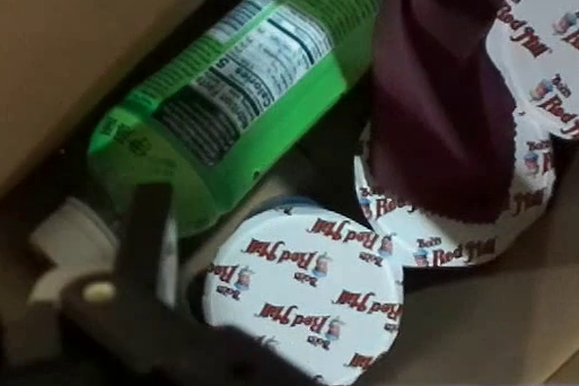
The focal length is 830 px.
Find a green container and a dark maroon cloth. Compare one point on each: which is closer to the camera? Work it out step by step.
Green container: pixel (200, 129), depth: about 32.4 cm
Dark maroon cloth: pixel (440, 160), depth: about 37.8 cm
Depths: 32.4 < 37.8
Closer: green container
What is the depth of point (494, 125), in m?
0.387
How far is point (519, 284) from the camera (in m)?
0.377
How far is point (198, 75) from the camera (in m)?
0.333
